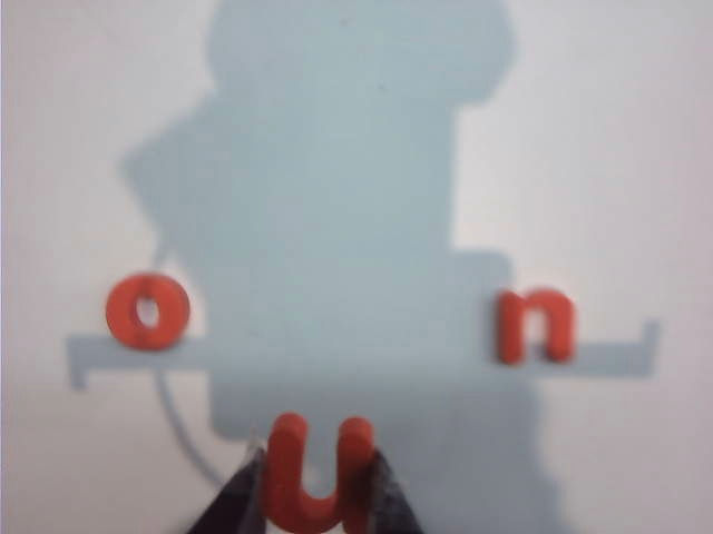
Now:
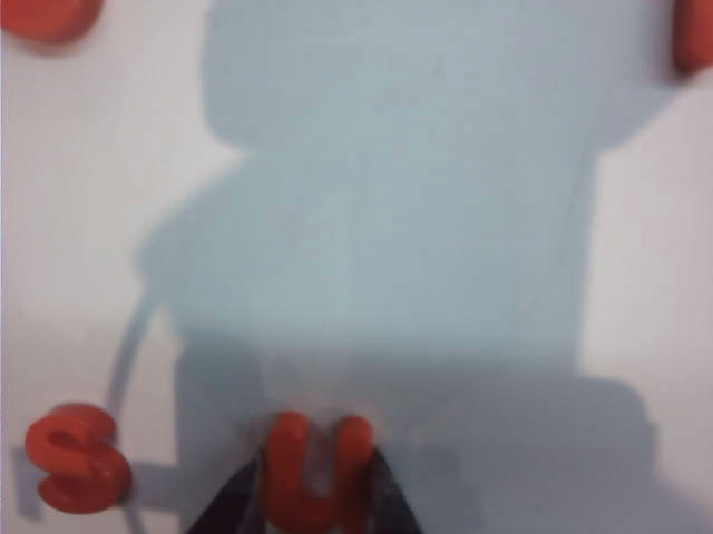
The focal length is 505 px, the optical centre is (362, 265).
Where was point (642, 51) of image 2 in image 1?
[485, 359]
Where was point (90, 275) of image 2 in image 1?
[181, 482]
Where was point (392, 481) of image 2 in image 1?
on the gripper
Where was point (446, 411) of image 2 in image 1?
out of view
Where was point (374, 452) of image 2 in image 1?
on the gripper
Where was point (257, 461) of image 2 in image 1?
on the gripper
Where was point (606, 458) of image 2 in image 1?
out of view
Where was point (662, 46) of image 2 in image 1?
[494, 356]
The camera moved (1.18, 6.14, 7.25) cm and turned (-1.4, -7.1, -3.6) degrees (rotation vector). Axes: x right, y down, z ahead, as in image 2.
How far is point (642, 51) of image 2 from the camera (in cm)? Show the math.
Same point in image 1: (485, 359)
Lens distortion: small
Without the rotation = (485, 359) rotated by (1.4, 7.1, 3.6) degrees = (547, 359)
Parallax in y = 359 - 51 = 308 px
Pixels from centre = 359 - 265 = 94 px
Depth = (focal length * move down - pixels from centre * move ahead) / parallax = (505 * 6.14 - 94 * 7.25) / 308 = (3100.7 - 681.5) / 308 = 2419.2 / 308 = 7.9 cm
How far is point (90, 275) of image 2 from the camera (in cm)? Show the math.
Same point in image 1: (181, 482)
Lens distortion: small
Without the rotation = (181, 482) rotated by (1.4, 7.1, 3.6) degrees = (238, 451)
Parallax in y = 451 - 275 = 176 px
Pixels from centre = 451 - 265 = 186 px
Depth = (focal length * move down - pixels from centre * move ahead) / parallax = (505 * 6.14 - 186 * 7.25) / 176 = (3100.7 - 1348.5) / 176 = 1752.2 / 176 = 10.0 cm
